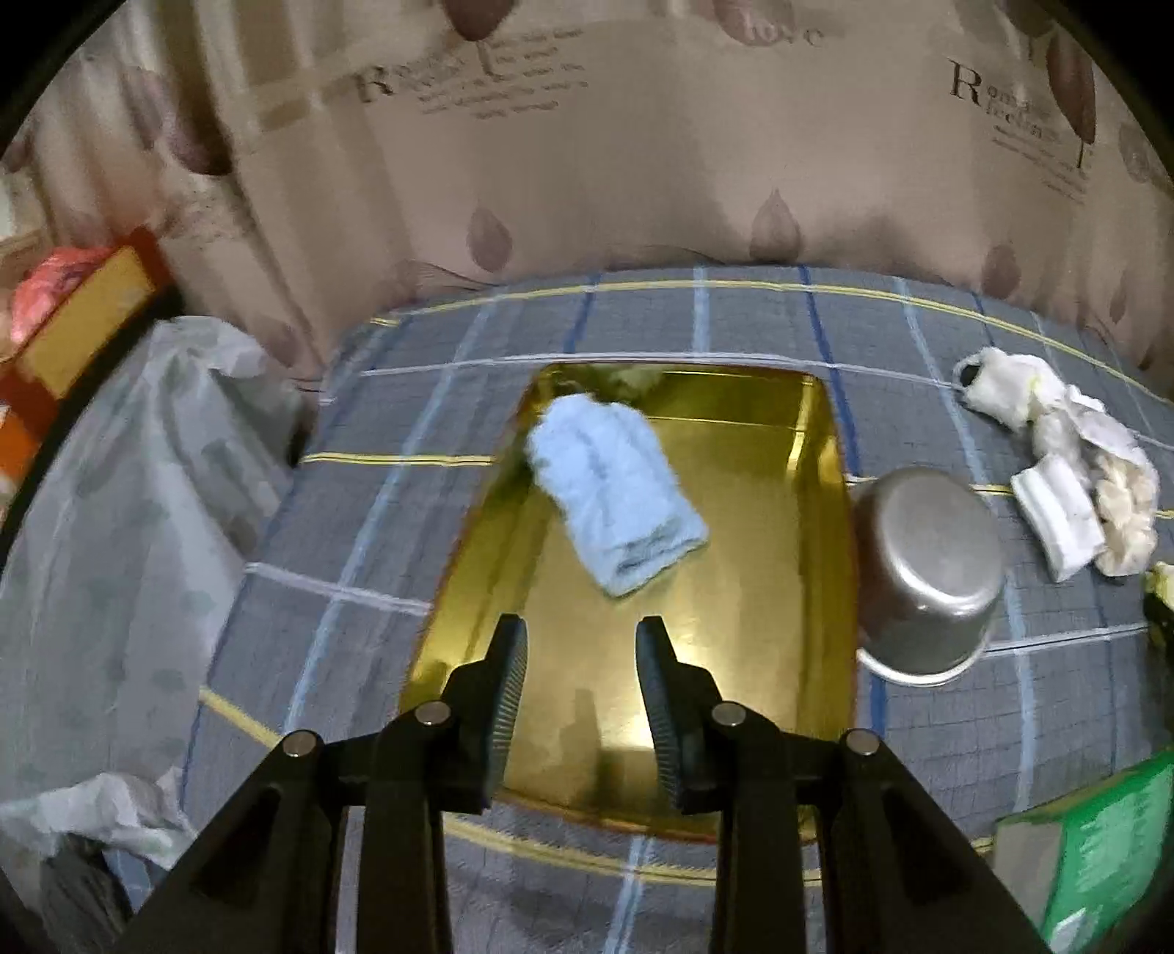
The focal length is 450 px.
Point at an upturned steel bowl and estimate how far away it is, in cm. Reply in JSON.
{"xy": [927, 574], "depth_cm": 15.8}
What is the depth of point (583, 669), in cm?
20.8
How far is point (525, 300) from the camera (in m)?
0.417
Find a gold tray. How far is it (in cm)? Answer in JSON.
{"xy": [770, 587], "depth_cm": 21.3}
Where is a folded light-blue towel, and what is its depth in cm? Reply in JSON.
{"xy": [617, 492], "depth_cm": 22.2}
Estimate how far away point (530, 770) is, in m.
0.183
